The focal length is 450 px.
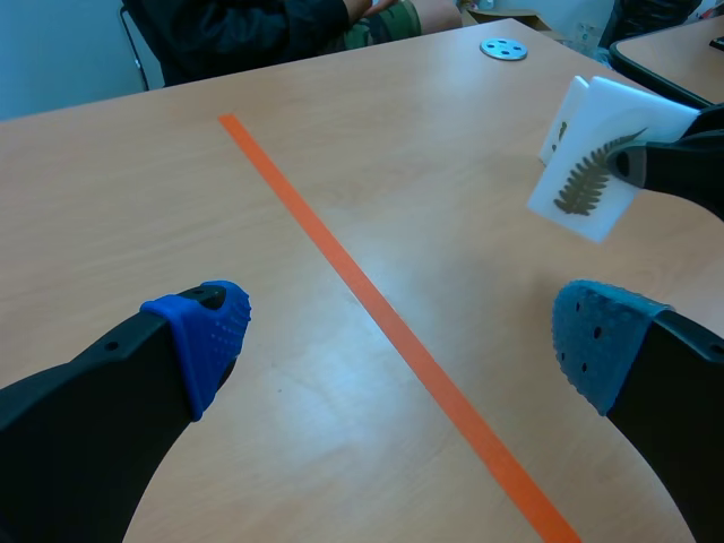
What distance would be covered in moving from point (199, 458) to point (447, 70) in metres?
0.57

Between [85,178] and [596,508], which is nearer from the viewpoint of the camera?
[596,508]

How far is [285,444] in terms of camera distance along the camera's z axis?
28.9cm

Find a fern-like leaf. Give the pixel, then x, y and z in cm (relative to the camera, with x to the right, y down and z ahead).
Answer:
(583, 181), at (15.2, -6.9, 31.0)

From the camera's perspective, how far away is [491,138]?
507 mm

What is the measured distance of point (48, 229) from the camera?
38.4 centimetres

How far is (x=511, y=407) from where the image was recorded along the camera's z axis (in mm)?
314

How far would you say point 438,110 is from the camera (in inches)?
21.13

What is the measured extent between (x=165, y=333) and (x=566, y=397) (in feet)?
1.00

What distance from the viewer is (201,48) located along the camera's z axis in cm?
69.6

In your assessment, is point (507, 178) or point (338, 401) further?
point (507, 178)

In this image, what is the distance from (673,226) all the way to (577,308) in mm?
439

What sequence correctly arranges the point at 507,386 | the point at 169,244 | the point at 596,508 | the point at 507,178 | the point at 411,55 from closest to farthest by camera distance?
the point at 596,508 < the point at 507,386 < the point at 169,244 < the point at 507,178 < the point at 411,55

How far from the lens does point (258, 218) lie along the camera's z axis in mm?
408

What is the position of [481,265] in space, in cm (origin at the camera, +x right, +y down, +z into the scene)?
(10.1, -1.3, 39.0)

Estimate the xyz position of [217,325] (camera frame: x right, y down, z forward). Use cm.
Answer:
(-3.4, 1.0, 10.3)

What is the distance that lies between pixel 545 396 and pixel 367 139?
321 millimetres

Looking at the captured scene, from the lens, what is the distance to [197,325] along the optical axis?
9.5 cm
